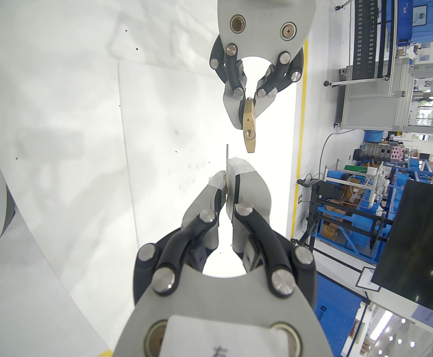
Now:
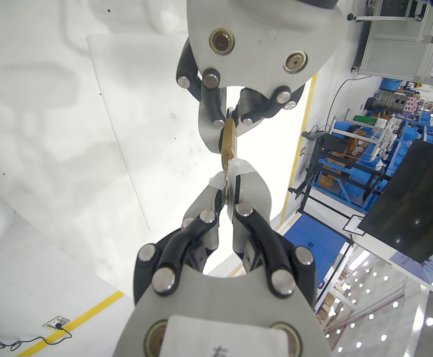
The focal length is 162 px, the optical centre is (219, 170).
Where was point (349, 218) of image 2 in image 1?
[360, 272]
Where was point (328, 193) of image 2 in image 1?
[333, 244]
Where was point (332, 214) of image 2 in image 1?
[342, 268]
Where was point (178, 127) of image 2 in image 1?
[180, 143]
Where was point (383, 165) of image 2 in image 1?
[383, 211]
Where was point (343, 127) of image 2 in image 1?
[336, 175]
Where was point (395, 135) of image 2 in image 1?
[387, 180]
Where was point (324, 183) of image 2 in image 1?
[327, 233]
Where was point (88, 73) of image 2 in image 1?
[113, 88]
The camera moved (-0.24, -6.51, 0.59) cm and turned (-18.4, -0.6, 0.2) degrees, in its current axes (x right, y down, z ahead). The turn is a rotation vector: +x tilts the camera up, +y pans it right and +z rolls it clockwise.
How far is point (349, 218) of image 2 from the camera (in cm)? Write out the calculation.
Match in image 1: (360, 272)
Lens distortion: too large to triangulate
Estimated depth ≈ 253.5 cm
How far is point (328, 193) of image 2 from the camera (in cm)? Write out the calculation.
Match in image 1: (333, 244)
Lens distortion: small
Corrected for the turn = (333, 244) rotated by (18.4, 0.6, -0.2) degrees = (326, 187)
Parallax in y = 187 - 193 = -6 px, too small to triangulate
Estimated depth ≈ 284.8 cm
